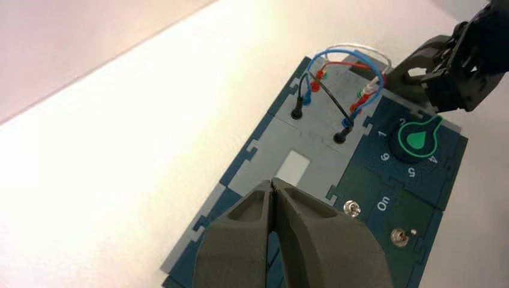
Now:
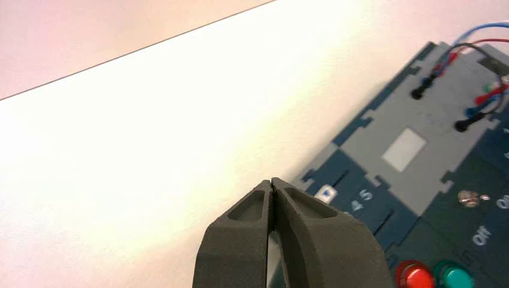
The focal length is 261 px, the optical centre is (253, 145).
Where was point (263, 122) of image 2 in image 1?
[169, 161]
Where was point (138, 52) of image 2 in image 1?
[23, 112]
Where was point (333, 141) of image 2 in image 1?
[220, 182]
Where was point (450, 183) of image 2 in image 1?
[335, 197]
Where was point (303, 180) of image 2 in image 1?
[194, 229]
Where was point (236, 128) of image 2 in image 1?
[142, 175]
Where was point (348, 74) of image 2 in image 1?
[247, 94]
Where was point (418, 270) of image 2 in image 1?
out of view
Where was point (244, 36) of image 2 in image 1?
[138, 74]
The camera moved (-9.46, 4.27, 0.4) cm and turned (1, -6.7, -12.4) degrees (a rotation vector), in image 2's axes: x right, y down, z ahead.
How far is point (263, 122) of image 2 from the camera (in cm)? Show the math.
Same point in image 1: (169, 161)
Lens distortion: small
Without the rotation = (169, 161) rotated by (-1, 6.7, 12.4) degrees = (199, 150)
Disparity in x = 199 - 263 = -64 px
Pixels from centre = 199 - 253 = -54 px
Depth = (focal length * move right - pixels from centre * move ahead) / disparity = (261 * (-9.46) - (-54) * 0.4) / (-64) = (-2469.06 - (-21.6)) / (-64) = -2447.46 / (-64) = 38.2 cm
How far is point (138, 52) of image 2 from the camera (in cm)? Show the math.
Same point in image 1: (23, 112)
Lens distortion: small
Without the rotation = (23, 112) rotated by (-1, 6.7, 12.4) degrees = (83, 78)
Disparity in x = 83 - 138 = -55 px
Pixels from centre = 83 - 253 = -170 px
Depth = (focal length * move right - pixels from centre * move ahead) / disparity = (261 * (-9.46) - (-170) * 0.4) / (-55) = (-2469.06 - (-68)) / (-55) = -2401.06 / (-55) = 43.7 cm
